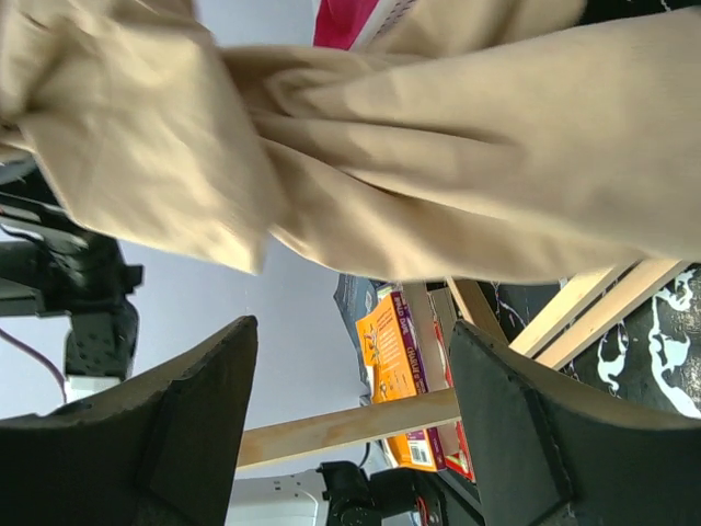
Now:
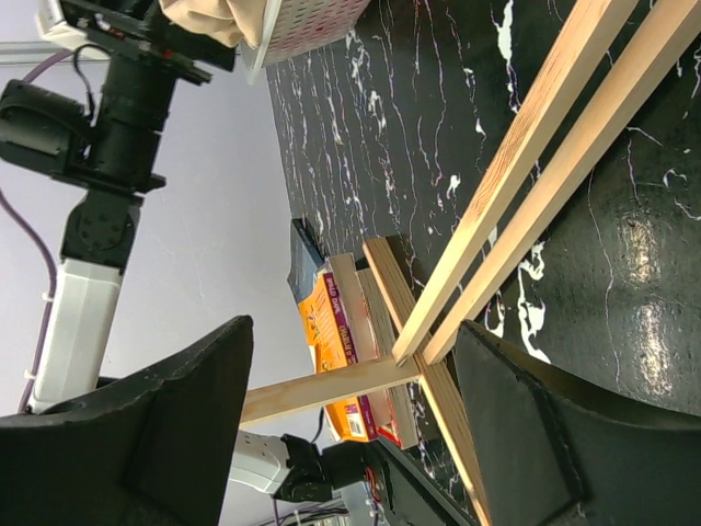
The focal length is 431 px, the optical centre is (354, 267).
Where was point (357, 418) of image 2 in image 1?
[423, 445]
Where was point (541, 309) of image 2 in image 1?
[684, 343]
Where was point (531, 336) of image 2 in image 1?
[666, 372]
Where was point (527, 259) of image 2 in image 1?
[667, 288]
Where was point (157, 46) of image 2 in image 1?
moved
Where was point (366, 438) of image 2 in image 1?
[433, 467]
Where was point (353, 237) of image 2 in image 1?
hidden
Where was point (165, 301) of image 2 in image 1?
[212, 313]
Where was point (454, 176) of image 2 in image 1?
hidden
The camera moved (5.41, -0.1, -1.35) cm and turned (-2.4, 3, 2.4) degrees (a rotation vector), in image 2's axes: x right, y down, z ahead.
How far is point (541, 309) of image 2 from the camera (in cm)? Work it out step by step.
Match in image 1: (684, 343)
Lens distortion: small
With the camera's turn undone = (684, 343) rotated by (2.4, -3, -2.4) degrees = (650, 309)
Disparity in x = 650 - 541 = 109 px
Pixels from centre = 650 - 354 = 296 px
Depth = (focal length × move right - pixels from centre × move ahead) / disparity = (431 × 5.41 - 296 × (-1.35)) / 109 = (2331.71 - (-399.6)) / 109 = 2731.31 / 109 = 25.1 cm
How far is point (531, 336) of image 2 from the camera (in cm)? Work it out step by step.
Match in image 1: (666, 372)
Lens distortion: small
With the camera's turn undone = (666, 372) rotated by (2.4, -3, -2.4) degrees = (634, 338)
Disparity in x = 634 - 531 = 103 px
Pixels from centre = 634 - 354 = 280 px
Depth = (focal length × move right - pixels from centre × move ahead) / disparity = (431 × 5.41 - 280 × (-1.35)) / 103 = (2331.71 - (-378)) / 103 = 2709.71 / 103 = 26.3 cm
